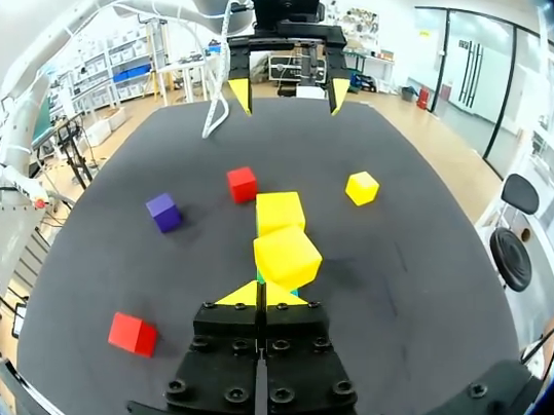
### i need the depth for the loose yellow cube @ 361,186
Approximately 26.2 centimeters.

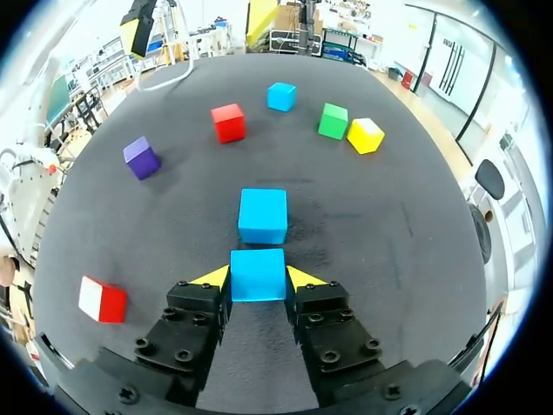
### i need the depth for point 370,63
Approximately 260.9 centimeters.

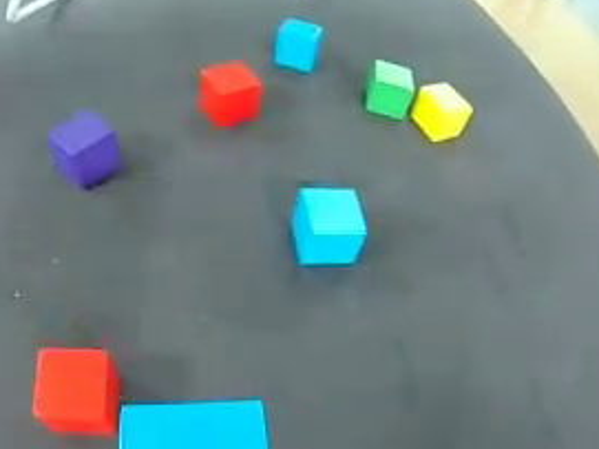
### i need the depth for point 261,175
Approximately 28.8 centimeters.

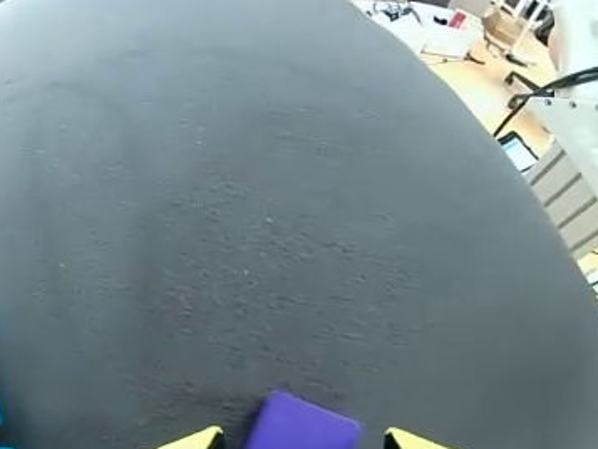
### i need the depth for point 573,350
Approximately 14.9 centimeters.

